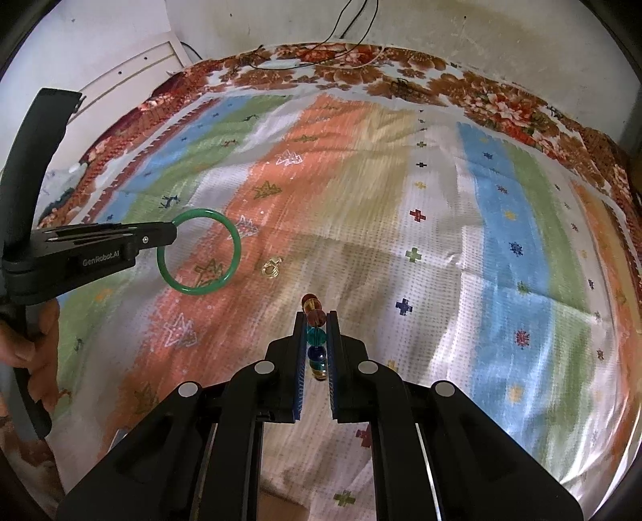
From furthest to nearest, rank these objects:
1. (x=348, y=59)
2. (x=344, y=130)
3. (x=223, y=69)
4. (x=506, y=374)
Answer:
(x=223, y=69), (x=348, y=59), (x=344, y=130), (x=506, y=374)

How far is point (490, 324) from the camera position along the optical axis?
0.196 m

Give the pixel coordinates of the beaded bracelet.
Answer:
(316,338)

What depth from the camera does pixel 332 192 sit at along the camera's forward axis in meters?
0.299

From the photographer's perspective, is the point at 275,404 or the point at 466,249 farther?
the point at 466,249

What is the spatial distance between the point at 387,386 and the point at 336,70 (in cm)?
79.7

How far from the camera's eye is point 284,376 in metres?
0.073

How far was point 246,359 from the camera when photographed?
0.196m

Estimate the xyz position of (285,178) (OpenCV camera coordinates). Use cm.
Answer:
(-4.8, -11.5, 32.1)

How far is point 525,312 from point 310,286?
239 millimetres

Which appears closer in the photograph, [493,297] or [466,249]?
[493,297]

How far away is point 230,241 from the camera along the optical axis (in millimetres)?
270

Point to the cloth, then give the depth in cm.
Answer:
(441, 224), 26.0 cm

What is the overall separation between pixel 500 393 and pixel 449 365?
0.069 m

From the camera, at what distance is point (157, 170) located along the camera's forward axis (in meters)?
0.366

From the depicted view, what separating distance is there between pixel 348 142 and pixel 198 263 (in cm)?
29.2

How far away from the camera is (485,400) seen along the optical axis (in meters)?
0.159

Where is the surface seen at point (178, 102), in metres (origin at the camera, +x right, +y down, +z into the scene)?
(-0.452, -0.512, 0.569)

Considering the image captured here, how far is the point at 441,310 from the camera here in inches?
8.17
